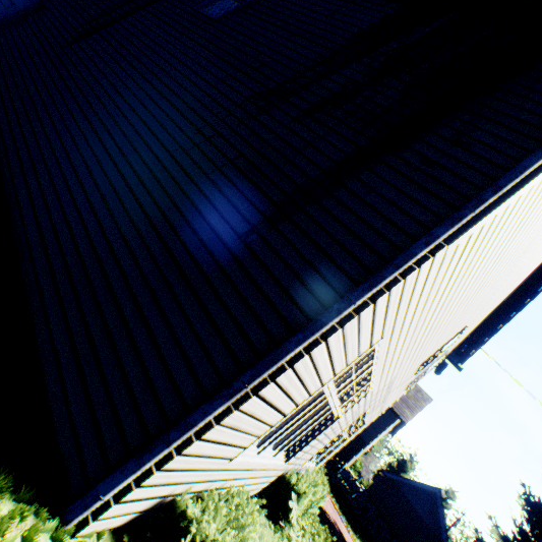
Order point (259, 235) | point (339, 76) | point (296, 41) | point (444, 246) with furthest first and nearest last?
point (296, 41) > point (339, 76) > point (259, 235) > point (444, 246)

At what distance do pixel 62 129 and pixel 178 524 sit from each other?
5609 millimetres

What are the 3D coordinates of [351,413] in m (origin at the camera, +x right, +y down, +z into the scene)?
(1.60, 2.82, 6.49)

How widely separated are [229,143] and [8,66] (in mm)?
6783

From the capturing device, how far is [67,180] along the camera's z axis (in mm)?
4450

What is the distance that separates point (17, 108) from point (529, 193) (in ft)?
26.4

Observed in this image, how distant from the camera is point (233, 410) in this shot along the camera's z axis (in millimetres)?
2438

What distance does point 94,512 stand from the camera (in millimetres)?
2310

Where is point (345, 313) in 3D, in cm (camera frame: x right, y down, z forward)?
(58, 33, 253)

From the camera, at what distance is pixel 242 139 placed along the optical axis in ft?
13.4

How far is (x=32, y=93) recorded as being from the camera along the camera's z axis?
6.22 meters

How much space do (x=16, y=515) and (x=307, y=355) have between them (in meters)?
1.99

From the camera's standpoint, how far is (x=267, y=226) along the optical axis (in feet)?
10.7

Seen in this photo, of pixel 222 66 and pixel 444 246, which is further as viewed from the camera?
pixel 222 66

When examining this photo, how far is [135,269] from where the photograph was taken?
3.35 meters

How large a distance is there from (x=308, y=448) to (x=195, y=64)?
283 inches

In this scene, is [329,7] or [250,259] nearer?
[250,259]

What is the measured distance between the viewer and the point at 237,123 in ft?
14.0

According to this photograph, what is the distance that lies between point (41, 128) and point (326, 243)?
210 inches

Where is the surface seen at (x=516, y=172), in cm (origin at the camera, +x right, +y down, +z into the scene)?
(215, -86, 277)

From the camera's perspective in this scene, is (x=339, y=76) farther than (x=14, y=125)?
No

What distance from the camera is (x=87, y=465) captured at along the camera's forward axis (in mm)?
2476

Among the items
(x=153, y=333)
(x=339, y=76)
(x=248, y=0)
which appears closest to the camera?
(x=153, y=333)
